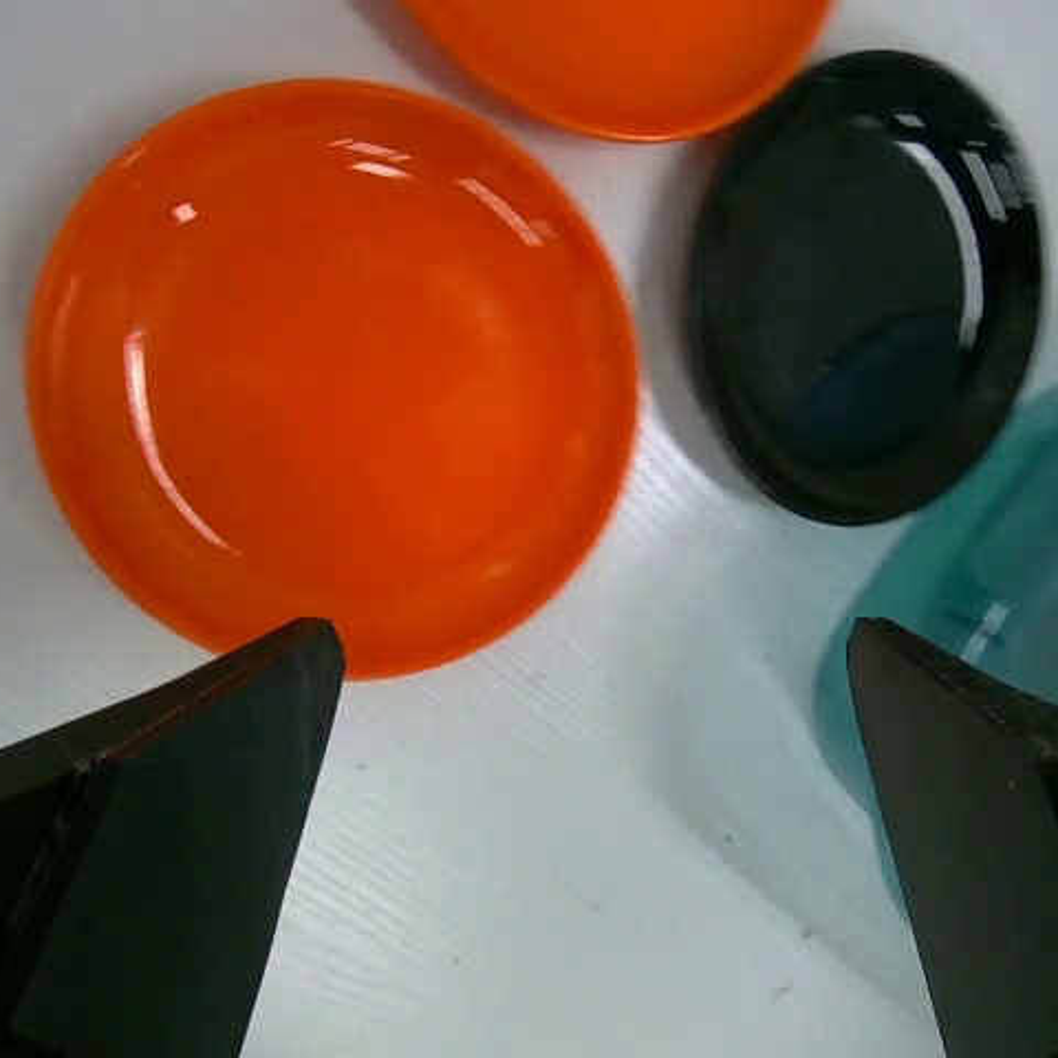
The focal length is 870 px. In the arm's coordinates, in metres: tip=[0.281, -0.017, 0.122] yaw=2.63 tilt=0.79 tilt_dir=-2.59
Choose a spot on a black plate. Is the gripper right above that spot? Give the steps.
Black plate: pixel (865, 292)
Spot straight below the gripper: (433, 523)
Offset right in the image ≈ 0.149 m
Offset up in the image ≈ 0.067 m
Image right, in the arm's axes = (cos(yaw), sin(yaw)) = (cos(2.63), sin(2.63)) = (-0.872, 0.490)
Image up, in the arm's axes = (-sin(yaw), cos(yaw)) = (-0.490, -0.872)
Move = offset right * image right + offset up * image up = 0.149 * (-0.872, 0.490) + 0.067 * (-0.490, -0.872) = (-0.163, 0.015) m
Goal = tip + move = (0.281, -0.017) + (-0.163, 0.015) = (0.118, -0.002) m
Distance to move = sqrt((-0.163)^2 + 0.015^2) = 0.164 m
Lined up (within 0.02 m)? 0.164 >= 0.02, so no
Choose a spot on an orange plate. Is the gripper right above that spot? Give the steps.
Orange plate: pixel (336, 351)
Spot straight below the gripper: (433, 523)
Offset right in the image ≈ -0.023 m
Offset up in the image ≈ 0.049 m
Image right, in the arm's axes = (cos(yaw), sin(yaw)) = (cos(2.63), sin(2.63)) = (-0.872, 0.490)
Image up, in the arm's axes = (-sin(yaw), cos(yaw)) = (-0.490, -0.872)
Move = offset right * image right + offset up * image up = -0.023 * (-0.872, 0.490) + 0.049 * (-0.490, -0.872) = (-0.004, -0.054) m
Goal = tip + move = (0.281, -0.017) + (-0.004, -0.054) = (0.277, -0.071) m
Distance to move = sqrt((-0.004)^2 + (-0.054)^2) = 0.054 m
Lined up (within 0.02 m)? 0.054 >= 0.02, so no
